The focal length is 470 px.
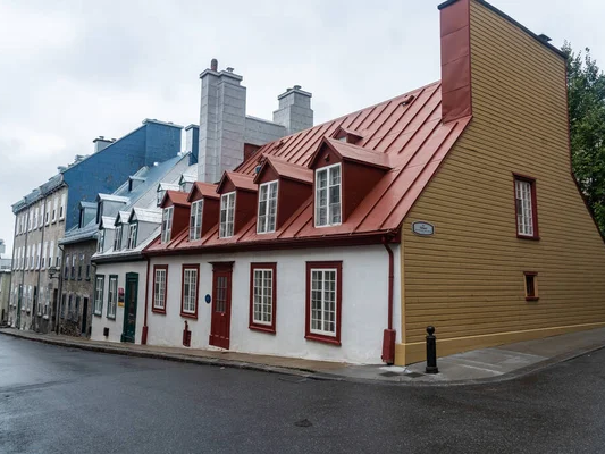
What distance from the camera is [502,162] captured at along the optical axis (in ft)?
43.6

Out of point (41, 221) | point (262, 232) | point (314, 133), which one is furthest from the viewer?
point (41, 221)

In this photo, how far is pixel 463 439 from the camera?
572 cm

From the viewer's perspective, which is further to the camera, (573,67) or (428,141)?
(573,67)

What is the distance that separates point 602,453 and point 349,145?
9.35 m

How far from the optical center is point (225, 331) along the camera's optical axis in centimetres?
1586

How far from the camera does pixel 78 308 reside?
2848 cm

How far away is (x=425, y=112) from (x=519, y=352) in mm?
7515

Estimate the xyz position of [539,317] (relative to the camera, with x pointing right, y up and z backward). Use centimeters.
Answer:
(692, -263, -1343)

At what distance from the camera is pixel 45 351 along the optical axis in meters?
20.1

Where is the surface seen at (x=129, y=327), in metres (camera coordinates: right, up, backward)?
(-8.12, -4.73, -22.24)

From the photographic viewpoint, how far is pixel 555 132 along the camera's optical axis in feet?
50.5

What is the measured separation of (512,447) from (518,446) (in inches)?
3.6

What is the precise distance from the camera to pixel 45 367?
45.5 ft

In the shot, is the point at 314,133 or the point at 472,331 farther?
the point at 314,133

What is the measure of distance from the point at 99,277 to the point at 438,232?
2079 centimetres

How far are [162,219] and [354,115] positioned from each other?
978 cm

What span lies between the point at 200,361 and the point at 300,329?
301 centimetres

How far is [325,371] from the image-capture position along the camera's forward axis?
10100mm

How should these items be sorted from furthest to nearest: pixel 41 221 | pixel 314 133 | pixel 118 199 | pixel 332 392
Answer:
1. pixel 41 221
2. pixel 118 199
3. pixel 314 133
4. pixel 332 392

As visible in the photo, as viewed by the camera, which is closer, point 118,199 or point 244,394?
point 244,394

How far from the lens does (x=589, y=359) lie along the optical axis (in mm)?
10445

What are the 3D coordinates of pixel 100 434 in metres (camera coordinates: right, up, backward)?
(-2.79, -2.87, -6.55)
